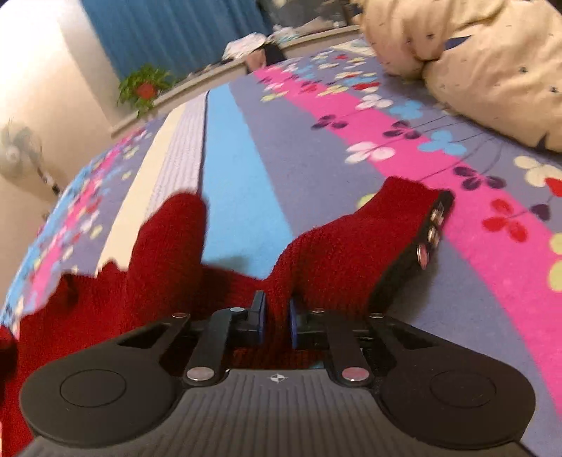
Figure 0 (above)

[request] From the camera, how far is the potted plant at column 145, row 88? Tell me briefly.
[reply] Around 152.6 centimeters.
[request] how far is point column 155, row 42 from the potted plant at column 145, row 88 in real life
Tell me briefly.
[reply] 60.7 centimeters or so.
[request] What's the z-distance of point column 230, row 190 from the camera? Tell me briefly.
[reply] I'd estimate 36.0 centimeters.
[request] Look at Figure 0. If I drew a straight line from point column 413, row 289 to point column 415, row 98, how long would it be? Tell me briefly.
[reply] Approximately 41.6 centimeters.
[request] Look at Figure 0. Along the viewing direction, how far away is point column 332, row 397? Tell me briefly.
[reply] Point column 332, row 397 sits about 4.9 centimeters away.
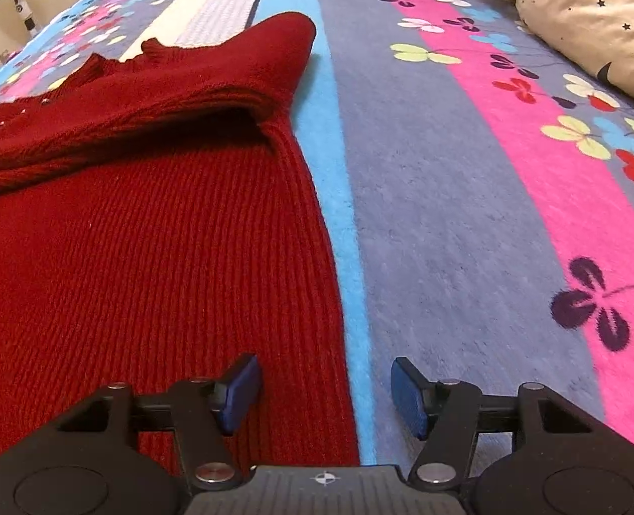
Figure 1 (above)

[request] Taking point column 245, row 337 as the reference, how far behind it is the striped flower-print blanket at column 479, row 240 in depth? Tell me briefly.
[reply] Estimated 3.9 centimeters.
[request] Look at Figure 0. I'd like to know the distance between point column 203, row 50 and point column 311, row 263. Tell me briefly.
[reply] The distance is about 238.2 centimeters.
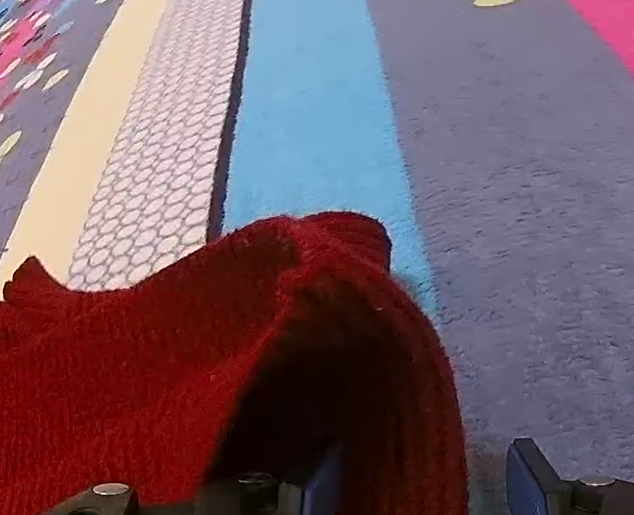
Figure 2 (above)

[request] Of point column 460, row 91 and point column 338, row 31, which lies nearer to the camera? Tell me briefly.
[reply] Point column 460, row 91, I think.
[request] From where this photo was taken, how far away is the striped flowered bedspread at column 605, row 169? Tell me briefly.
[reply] Roughly 25.9 centimeters from the viewpoint.
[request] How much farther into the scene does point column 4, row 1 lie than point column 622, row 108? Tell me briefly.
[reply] 107.7 centimeters farther.
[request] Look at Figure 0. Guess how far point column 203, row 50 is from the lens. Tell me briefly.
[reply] Its depth is about 179.7 centimeters.
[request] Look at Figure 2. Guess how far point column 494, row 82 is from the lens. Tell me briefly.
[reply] Around 33.4 centimeters.
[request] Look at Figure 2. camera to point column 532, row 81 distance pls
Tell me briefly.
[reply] It's roughly 32.2 centimeters from the lens.
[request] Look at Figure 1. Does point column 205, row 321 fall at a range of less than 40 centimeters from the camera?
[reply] yes
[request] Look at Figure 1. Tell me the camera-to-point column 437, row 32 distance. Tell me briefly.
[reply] Approximately 42.8 centimeters.
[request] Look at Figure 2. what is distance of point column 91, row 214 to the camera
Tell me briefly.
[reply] About 42.7 centimeters.
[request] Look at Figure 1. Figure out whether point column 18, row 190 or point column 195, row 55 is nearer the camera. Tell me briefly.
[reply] Point column 18, row 190 is closest.
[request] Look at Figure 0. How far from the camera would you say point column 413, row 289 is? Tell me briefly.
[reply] Looks like 17.6 centimeters.
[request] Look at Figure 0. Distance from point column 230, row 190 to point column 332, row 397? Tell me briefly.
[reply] Somewhere around 33.6 centimeters.
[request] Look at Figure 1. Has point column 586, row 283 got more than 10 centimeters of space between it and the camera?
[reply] yes
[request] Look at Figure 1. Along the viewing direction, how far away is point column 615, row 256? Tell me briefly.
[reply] Somewhere near 20.0 centimeters.
